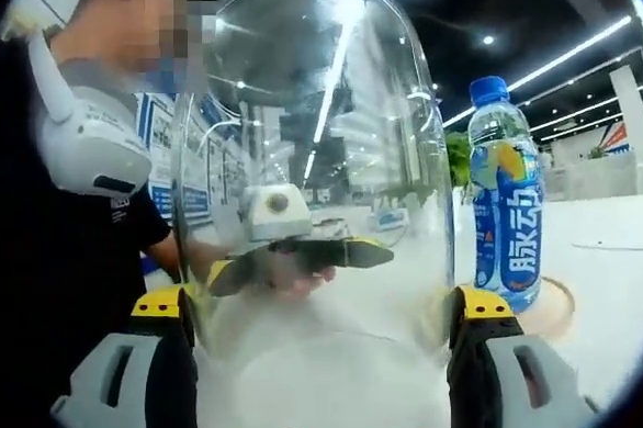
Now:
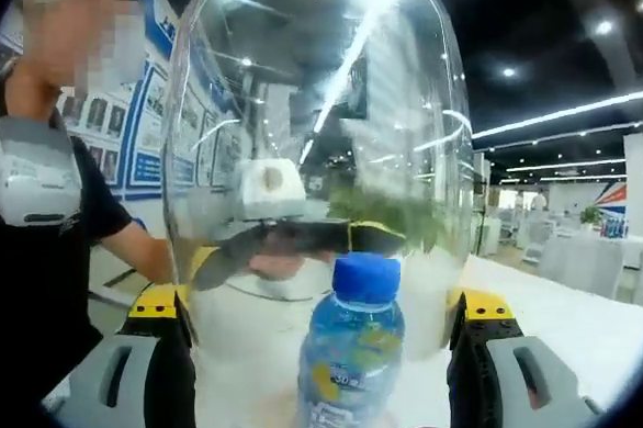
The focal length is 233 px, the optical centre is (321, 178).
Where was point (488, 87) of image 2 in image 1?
[473, 59]
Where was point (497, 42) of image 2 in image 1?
[471, 13]
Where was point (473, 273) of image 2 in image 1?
hidden
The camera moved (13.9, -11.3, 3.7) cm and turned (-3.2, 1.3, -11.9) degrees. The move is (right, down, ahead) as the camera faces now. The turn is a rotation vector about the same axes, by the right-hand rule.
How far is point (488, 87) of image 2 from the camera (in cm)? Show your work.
In image 1: (473, 59)
Lens distortion: too large to triangulate
Depth by eye ≈ 245.1 cm
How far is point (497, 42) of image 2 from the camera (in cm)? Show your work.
In image 1: (471, 13)
Lens distortion: too large to triangulate
Depth by eye ≈ 168.4 cm
